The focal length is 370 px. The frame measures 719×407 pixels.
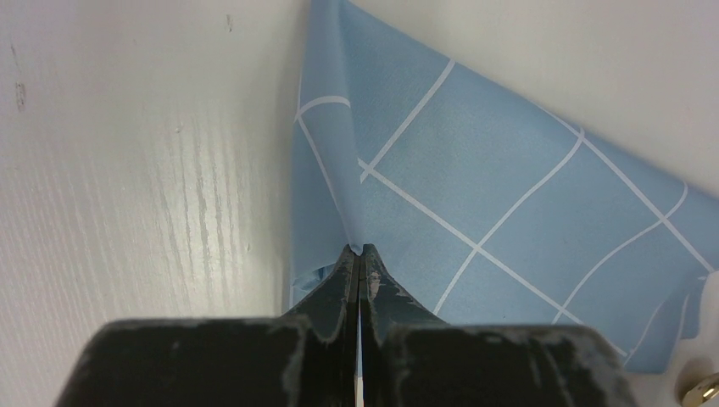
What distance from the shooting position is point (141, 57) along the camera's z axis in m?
0.15

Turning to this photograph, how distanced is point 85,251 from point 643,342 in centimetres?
35.9

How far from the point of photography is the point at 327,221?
17.1cm

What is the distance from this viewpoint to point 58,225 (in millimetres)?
165

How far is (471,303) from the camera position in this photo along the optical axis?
0.723 feet

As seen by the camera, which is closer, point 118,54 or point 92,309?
point 118,54

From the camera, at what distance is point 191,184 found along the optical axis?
17.3 cm

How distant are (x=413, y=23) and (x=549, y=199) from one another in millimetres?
127

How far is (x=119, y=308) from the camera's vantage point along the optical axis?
18.0 cm

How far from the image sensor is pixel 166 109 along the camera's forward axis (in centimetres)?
16.3

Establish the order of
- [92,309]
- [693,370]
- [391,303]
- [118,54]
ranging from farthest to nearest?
[693,370] → [92,309] → [118,54] → [391,303]

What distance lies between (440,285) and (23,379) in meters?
0.22

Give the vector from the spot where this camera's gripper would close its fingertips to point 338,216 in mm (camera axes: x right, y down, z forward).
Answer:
(-10, -13, 19)

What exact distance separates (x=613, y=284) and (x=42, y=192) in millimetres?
328

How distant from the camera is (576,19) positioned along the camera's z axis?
7.75 inches

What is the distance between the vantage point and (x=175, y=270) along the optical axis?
0.596ft

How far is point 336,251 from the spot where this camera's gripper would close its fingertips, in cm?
2.4

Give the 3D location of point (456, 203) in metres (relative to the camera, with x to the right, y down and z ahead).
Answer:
(0.051, 0.000, 0.203)

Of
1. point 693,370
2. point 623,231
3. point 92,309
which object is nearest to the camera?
point 92,309

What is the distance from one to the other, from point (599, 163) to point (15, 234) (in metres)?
0.30

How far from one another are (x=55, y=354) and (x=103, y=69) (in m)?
0.14

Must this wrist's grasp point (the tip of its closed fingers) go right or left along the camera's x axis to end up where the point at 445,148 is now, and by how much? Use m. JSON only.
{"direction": "right", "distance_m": 0.044}

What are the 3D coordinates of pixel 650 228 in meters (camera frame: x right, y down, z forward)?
(0.188, 0.016, 0.239)

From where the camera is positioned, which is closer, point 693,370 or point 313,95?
point 313,95

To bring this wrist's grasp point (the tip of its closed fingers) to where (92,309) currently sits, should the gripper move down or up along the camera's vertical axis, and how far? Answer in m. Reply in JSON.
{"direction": "down", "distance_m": 0.033}

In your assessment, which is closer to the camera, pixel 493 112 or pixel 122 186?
pixel 122 186

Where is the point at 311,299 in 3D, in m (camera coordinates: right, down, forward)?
(-0.013, 0.023, 0.088)
